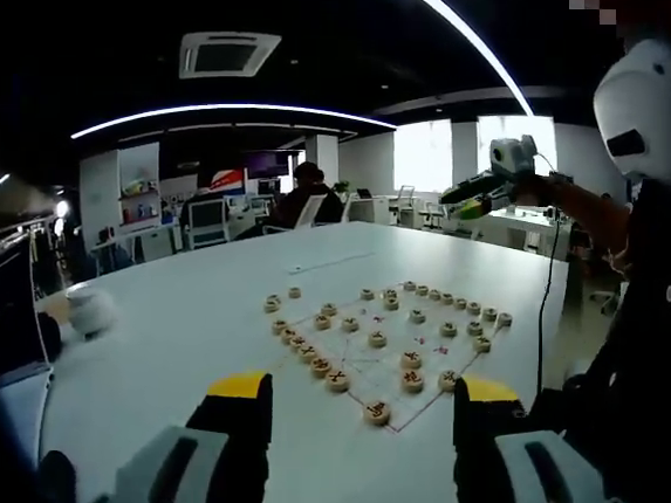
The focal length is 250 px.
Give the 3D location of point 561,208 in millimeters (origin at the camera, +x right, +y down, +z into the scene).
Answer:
(408, -87, 303)

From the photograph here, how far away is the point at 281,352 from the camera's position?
0.31m

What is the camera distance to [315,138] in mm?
5852

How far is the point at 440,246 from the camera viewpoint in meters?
0.83

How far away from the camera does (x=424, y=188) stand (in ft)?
16.01

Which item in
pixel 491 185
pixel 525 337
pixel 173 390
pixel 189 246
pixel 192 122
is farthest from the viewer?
pixel 192 122

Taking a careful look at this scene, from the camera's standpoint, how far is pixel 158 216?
301.3 centimetres

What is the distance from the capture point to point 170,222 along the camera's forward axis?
9.563ft

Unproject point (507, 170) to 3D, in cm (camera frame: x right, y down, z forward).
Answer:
(27.9, -14.0, 31.8)

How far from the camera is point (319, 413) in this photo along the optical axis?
0.21 metres

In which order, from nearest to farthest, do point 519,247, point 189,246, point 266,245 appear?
point 266,245
point 189,246
point 519,247

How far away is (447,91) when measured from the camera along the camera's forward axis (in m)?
3.21

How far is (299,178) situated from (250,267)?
5.316 ft

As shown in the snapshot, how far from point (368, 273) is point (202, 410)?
554 millimetres

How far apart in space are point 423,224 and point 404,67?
2.86 m

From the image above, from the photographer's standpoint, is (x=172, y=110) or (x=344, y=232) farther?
(x=172, y=110)

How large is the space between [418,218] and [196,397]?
464.0 centimetres

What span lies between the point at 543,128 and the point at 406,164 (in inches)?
122.82

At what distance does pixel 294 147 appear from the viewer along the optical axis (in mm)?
6437

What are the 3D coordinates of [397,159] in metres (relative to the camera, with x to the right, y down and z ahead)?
(1.392, -2.134, 5.280)

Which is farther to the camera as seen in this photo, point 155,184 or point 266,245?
point 155,184

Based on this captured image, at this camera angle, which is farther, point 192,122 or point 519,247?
point 192,122

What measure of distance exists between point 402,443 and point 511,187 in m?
0.39
